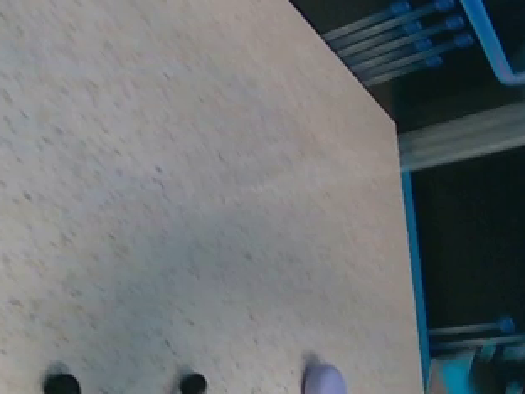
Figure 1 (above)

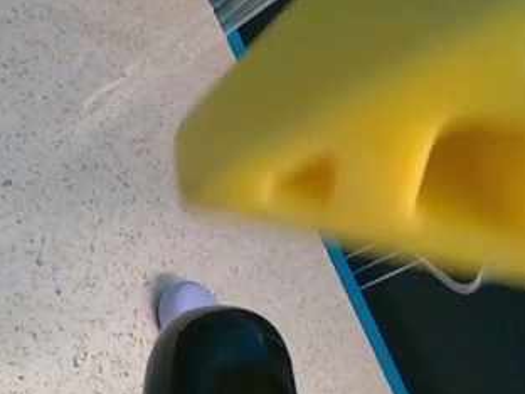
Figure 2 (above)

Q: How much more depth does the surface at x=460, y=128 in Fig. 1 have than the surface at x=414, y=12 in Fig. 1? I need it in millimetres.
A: 207 mm
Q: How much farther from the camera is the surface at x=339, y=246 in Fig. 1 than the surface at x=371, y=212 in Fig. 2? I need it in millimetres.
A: 576 mm
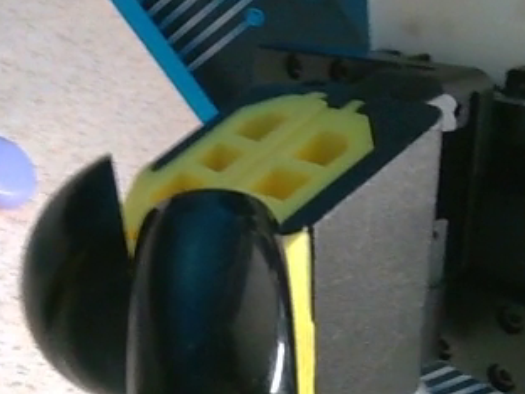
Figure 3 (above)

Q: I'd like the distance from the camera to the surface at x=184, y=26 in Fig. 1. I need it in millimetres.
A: 468 mm
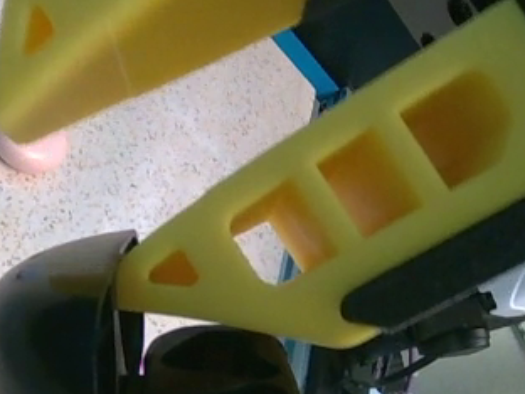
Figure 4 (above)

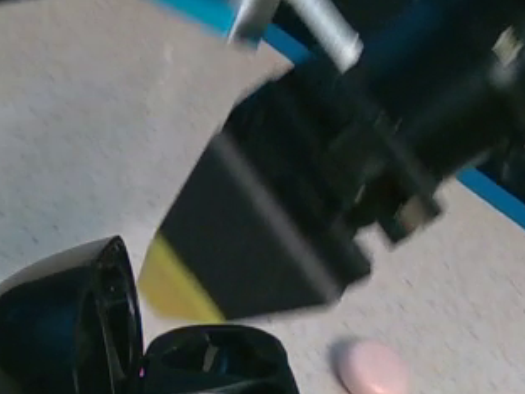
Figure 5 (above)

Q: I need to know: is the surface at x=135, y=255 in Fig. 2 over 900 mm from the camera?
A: Nope
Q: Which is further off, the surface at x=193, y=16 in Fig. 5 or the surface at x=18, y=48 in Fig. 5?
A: The surface at x=18, y=48 in Fig. 5
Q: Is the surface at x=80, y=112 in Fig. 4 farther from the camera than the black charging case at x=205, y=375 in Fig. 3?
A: Yep
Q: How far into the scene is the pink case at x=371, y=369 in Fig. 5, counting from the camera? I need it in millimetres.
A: 432 mm
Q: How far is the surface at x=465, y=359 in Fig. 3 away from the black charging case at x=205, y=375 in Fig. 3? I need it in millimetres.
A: 99 mm
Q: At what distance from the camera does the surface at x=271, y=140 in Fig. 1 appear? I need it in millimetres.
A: 553 mm
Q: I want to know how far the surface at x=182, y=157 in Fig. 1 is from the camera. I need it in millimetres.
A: 431 mm
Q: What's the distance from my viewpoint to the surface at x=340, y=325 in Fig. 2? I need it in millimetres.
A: 601 mm
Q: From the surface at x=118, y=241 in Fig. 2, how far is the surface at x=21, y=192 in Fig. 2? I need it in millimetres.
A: 70 mm
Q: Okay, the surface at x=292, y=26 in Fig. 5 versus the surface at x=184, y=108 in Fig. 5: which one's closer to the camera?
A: The surface at x=184, y=108 in Fig. 5
